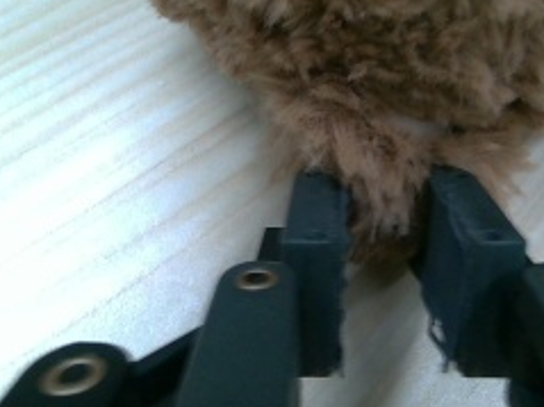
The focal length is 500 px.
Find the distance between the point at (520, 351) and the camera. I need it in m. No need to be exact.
0.07 m
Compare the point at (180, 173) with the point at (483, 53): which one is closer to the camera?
the point at (483, 53)
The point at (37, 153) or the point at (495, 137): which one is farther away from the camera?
the point at (37, 153)
